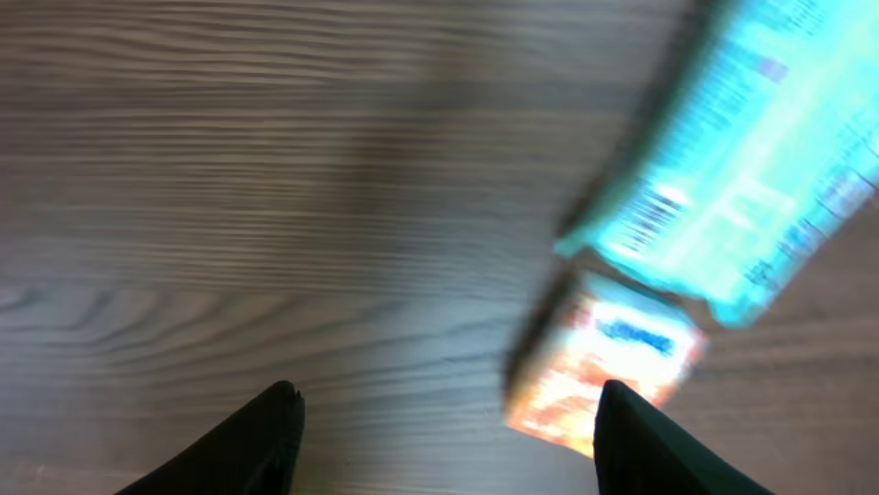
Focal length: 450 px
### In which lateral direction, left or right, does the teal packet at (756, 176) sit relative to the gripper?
Right, no doubt.

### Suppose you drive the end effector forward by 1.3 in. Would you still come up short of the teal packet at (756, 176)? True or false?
true

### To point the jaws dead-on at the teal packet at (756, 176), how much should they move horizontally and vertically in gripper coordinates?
You'd move 4.1 in right and 1.2 in up.

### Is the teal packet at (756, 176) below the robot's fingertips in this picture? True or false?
False.

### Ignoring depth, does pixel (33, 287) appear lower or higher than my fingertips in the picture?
In the picture, pixel (33, 287) appears higher than the fingertips.

